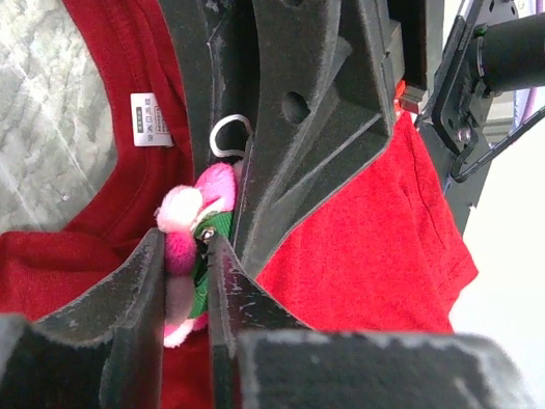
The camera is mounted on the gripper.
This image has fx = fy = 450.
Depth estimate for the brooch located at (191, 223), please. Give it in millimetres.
Roughly 134 millimetres from the viewpoint.
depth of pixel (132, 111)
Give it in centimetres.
Its depth is about 20.4 centimetres.
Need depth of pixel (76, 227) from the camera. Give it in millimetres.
I'd say 186 millimetres.
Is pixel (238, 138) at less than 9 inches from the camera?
yes
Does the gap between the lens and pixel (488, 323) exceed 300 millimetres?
yes
